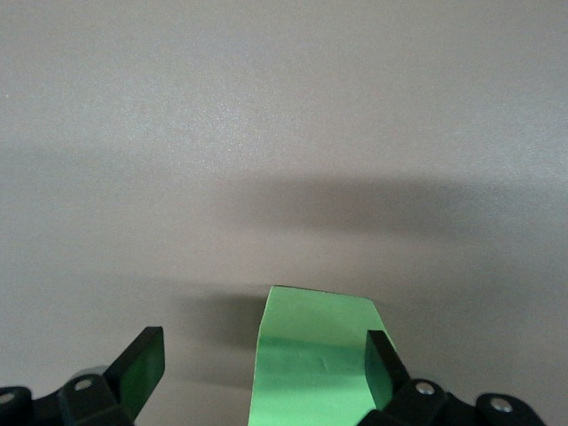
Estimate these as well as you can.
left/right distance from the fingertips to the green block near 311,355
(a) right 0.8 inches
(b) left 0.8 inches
a
